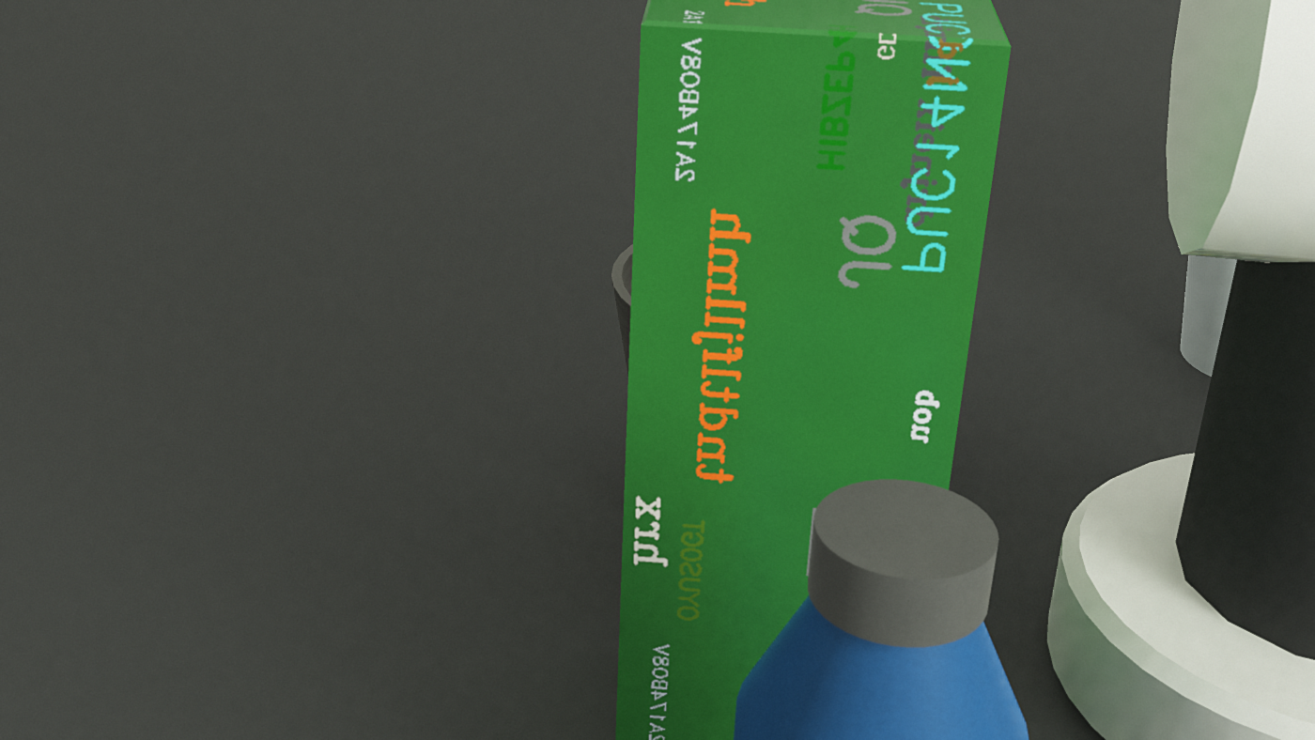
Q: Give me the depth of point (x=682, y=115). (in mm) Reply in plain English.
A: About 309 millimetres.
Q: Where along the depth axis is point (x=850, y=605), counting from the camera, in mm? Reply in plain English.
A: Around 263 millimetres.
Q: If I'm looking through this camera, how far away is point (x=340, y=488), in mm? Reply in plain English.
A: About 518 millimetres.
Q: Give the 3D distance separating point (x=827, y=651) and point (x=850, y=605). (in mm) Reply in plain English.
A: Looks like 11 millimetres.
